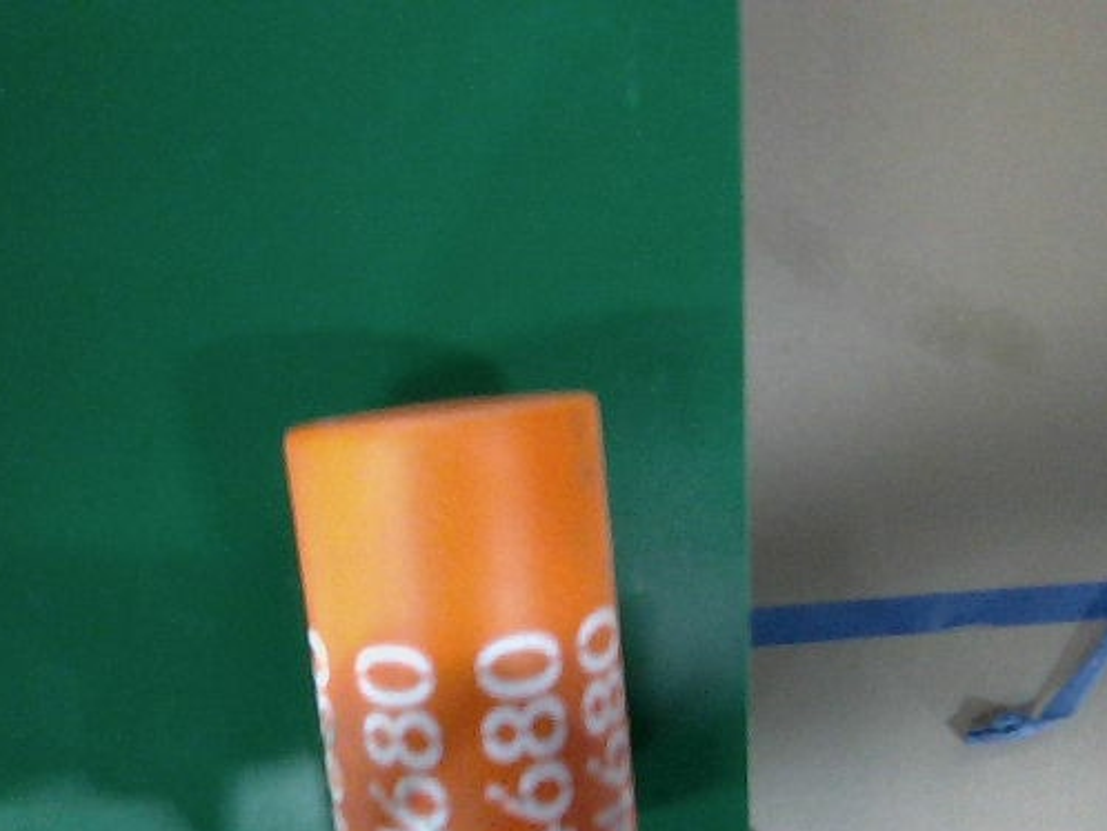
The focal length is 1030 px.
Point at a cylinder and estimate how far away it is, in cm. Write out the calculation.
Location: (450, 521)
Edge pixels: (318, 713), (623, 682)
Size in pixels = sqrt((623 - 318)**2 + (713 - 682)**2) = 307 px
Actual size ~ 4.5 cm
Depth = focal length * actual size / size in pixels = 1030 * 4.5 / 307 = 15.1 cm
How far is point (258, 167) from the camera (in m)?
0.160
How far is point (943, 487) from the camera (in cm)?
25.5
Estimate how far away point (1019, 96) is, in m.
0.243
